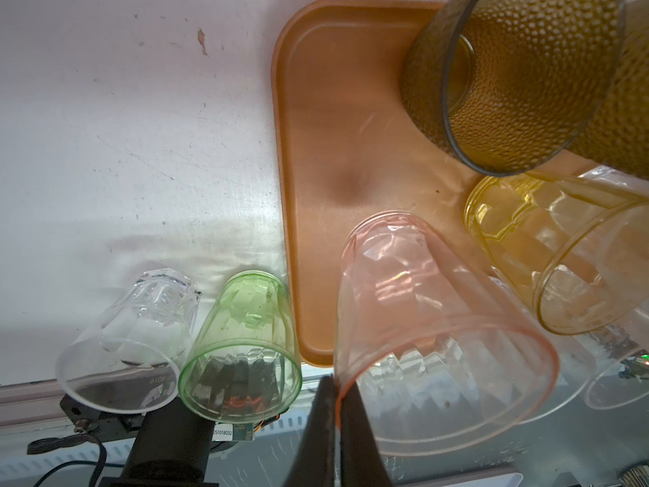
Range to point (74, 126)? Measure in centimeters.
I'd say 16.2 cm.
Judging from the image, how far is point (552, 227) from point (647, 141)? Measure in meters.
I'd say 0.048 m.
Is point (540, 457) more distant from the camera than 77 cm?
No
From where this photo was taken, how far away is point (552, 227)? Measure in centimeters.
That's 13.9 cm.
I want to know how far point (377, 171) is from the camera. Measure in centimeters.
About 19.2 cm.
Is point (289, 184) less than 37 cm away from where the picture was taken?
Yes
